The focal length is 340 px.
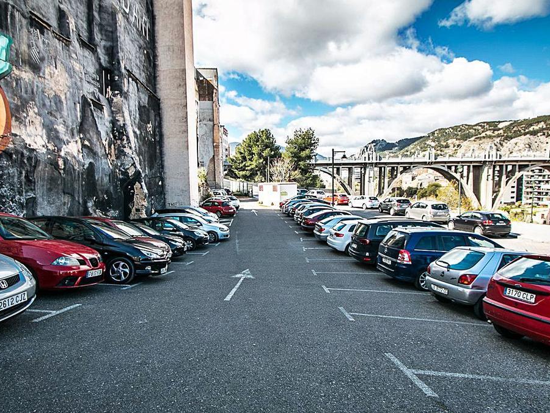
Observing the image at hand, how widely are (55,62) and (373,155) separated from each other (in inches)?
2730

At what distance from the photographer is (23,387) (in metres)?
3.16

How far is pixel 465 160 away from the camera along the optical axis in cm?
6126

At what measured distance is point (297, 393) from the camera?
10.7 ft

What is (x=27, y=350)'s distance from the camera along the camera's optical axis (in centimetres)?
395

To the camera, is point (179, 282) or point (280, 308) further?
point (179, 282)

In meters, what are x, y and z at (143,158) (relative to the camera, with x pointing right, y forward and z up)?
(-9.08, 23.39, 3.28)

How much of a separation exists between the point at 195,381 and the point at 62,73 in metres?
15.7

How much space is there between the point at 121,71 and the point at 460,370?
21994 mm

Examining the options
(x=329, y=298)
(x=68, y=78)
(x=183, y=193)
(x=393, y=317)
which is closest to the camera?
(x=393, y=317)

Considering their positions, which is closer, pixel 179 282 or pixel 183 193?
pixel 179 282

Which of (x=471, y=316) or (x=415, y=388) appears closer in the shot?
(x=415, y=388)

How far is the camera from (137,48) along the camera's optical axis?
23854 millimetres

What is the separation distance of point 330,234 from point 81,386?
37.2ft

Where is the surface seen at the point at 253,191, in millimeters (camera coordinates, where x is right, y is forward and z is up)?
(-4250, 66290, 2845)

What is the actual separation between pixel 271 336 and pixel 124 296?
3.48m

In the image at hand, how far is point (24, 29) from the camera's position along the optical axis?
12.3 meters

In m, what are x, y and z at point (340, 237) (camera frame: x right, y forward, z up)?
(2.48, 12.87, -1.16)

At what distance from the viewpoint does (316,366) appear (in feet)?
12.5

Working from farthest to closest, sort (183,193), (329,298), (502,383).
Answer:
(183,193) > (329,298) > (502,383)

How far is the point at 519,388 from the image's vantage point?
3.56 m

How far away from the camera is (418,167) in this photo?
219 ft

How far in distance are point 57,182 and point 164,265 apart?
850cm
